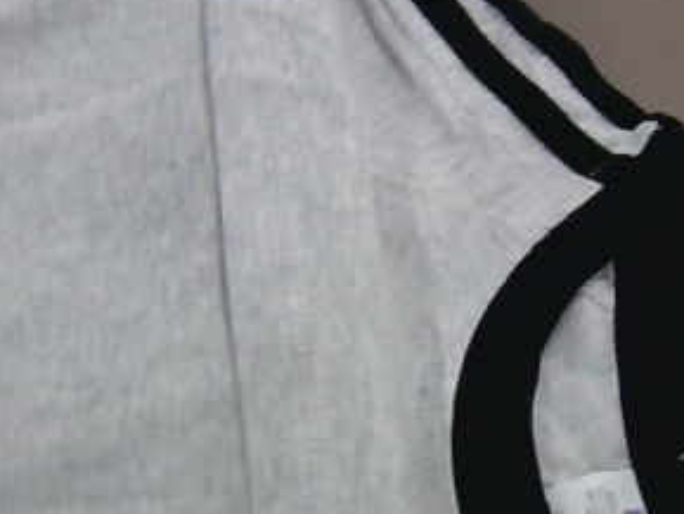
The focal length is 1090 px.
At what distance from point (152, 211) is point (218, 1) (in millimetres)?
71

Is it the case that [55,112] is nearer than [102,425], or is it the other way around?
[102,425]

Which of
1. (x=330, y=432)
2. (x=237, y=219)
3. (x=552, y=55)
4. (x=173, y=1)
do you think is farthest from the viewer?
(x=173, y=1)

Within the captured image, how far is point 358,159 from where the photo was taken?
312mm

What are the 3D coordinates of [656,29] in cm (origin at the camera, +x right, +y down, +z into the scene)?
(9.4, -6.8, 32.7)

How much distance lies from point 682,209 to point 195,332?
0.131 m

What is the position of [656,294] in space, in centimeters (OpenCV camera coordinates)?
(8.0, 0.9, 27.2)

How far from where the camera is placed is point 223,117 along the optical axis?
31.9cm

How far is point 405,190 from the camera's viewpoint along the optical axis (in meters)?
0.304

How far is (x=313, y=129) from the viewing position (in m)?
0.318

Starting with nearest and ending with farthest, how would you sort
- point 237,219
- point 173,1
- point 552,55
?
point 237,219 < point 552,55 < point 173,1

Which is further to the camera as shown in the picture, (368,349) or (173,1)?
(173,1)

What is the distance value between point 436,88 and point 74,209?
0.350 feet

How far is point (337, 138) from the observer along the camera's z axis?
1.037 ft

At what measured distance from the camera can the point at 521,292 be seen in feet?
0.912

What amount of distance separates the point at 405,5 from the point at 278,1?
0.123 feet

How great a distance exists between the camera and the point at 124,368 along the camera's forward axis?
0.938 ft

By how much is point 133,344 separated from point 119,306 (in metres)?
0.013

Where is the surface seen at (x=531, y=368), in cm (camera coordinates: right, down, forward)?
(4.6, 2.7, 26.6)

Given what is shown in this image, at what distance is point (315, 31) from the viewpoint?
0.333 meters

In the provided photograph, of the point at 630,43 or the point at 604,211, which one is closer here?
the point at 604,211

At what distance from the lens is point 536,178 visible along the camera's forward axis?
30.0 cm

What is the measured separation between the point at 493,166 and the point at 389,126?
3.3 cm
